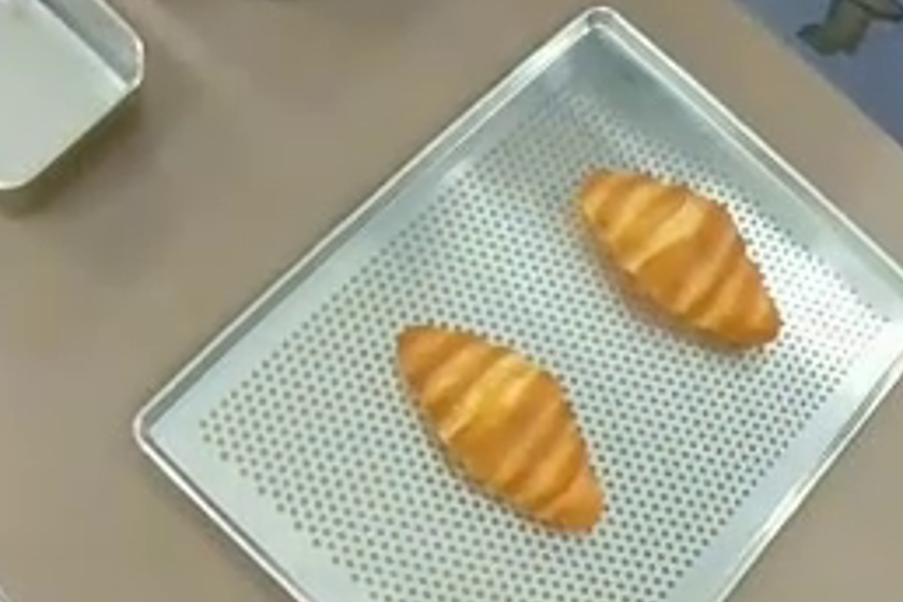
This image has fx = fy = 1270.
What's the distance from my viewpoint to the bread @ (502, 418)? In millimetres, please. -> 672 millimetres
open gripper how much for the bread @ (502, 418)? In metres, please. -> 0.069 metres
